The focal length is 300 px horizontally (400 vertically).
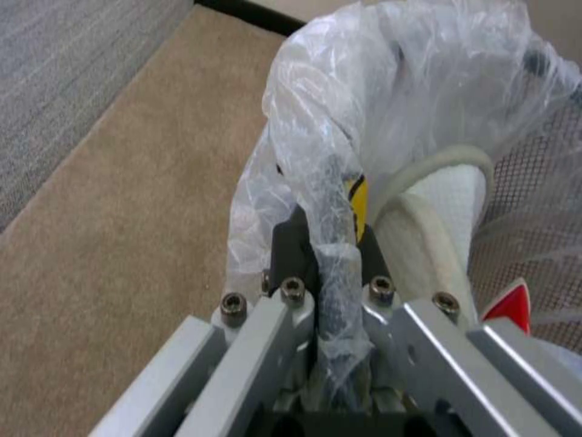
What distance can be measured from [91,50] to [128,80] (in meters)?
0.128

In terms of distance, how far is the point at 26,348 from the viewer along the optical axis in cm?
35.4

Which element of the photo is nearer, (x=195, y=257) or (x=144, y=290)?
(x=144, y=290)

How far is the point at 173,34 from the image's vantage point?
80.7cm

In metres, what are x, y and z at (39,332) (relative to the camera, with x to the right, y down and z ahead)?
(-0.311, 0.104, 0.365)

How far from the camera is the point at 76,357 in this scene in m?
0.359

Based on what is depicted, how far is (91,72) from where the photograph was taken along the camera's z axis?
0.649 m

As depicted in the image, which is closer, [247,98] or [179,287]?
[179,287]

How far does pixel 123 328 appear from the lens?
1.274 ft

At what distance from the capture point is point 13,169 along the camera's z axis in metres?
0.481

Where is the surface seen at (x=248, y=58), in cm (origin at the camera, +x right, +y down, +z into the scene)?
(-11.5, -33.8, 82.0)

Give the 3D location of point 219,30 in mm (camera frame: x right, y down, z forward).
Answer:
(-206, -421, 869)

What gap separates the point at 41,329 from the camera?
0.367 meters

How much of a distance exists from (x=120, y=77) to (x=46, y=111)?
0.156 m

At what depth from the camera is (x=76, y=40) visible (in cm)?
69.9

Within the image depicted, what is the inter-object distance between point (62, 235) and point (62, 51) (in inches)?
16.54

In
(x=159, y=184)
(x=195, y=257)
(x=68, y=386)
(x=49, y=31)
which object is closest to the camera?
(x=68, y=386)

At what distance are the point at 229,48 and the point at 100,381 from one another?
70.0 centimetres

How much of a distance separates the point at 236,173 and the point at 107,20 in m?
0.542

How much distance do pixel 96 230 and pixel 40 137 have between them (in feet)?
0.679

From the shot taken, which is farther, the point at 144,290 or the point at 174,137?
the point at 174,137

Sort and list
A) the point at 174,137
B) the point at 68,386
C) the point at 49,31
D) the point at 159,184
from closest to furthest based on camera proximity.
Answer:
the point at 68,386 < the point at 159,184 < the point at 174,137 < the point at 49,31

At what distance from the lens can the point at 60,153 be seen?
517 millimetres
